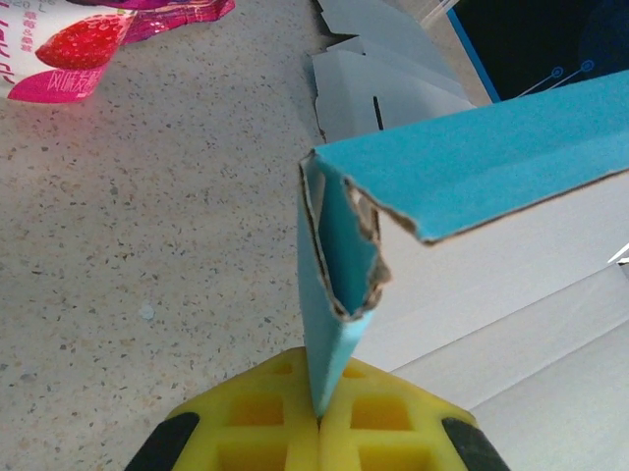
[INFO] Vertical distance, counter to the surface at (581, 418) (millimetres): 128
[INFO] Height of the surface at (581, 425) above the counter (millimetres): 128
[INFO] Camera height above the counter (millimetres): 213
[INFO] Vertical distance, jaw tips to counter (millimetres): 134
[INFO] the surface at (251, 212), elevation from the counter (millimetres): 0
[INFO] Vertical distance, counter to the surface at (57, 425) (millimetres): 0
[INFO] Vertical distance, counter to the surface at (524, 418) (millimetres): 116
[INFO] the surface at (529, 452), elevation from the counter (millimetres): 114
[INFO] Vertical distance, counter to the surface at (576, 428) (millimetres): 126
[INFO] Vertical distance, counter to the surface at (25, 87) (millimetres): 16
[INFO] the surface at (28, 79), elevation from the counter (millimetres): 24
